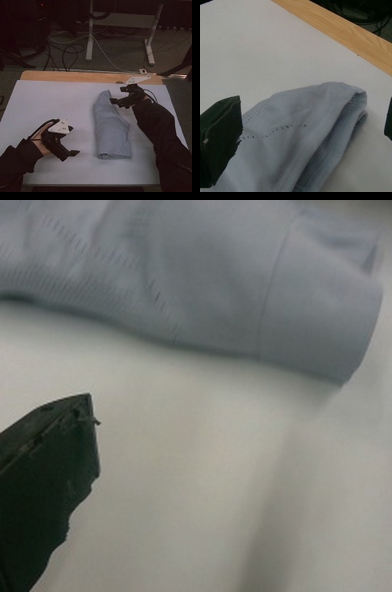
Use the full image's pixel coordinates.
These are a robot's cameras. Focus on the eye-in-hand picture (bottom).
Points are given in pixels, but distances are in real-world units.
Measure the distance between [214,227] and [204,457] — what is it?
0.120 m

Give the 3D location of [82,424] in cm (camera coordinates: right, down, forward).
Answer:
(-2.6, 0.7, 8.7)

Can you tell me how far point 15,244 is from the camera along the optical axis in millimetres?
226

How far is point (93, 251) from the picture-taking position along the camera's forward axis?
21.2 centimetres

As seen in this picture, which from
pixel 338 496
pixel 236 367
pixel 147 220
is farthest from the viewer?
pixel 236 367

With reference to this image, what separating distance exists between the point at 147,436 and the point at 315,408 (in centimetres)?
9.6

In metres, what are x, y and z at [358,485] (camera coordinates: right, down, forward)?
(0.085, 0.046, 0.176)

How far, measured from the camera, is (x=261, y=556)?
16.3 cm

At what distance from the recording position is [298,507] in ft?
0.567

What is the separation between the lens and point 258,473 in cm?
18.3

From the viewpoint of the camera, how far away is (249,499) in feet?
0.580

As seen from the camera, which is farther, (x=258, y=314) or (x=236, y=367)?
(x=236, y=367)

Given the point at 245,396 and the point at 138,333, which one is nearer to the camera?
the point at 245,396

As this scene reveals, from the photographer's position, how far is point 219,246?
182mm

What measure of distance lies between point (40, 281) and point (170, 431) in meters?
0.125

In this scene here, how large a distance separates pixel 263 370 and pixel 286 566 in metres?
0.109

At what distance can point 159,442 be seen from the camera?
0.196 meters
